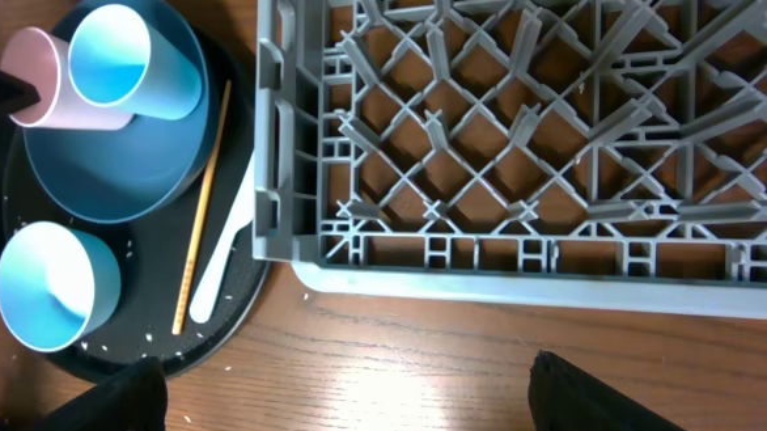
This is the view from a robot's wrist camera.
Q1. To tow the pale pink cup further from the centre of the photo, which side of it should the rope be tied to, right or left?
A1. left

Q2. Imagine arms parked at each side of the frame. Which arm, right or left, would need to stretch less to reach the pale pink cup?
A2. left

